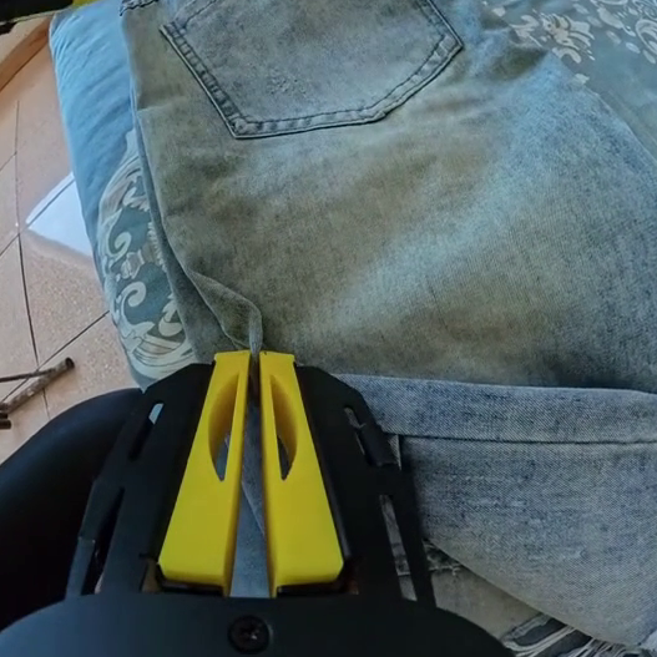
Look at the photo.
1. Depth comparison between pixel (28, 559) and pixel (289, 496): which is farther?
pixel (28, 559)
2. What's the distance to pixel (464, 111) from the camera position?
roughly 20 centimetres
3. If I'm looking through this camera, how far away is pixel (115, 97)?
roughly 29 centimetres
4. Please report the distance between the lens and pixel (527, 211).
roughly 17 centimetres
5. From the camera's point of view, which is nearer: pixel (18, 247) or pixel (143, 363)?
pixel (143, 363)
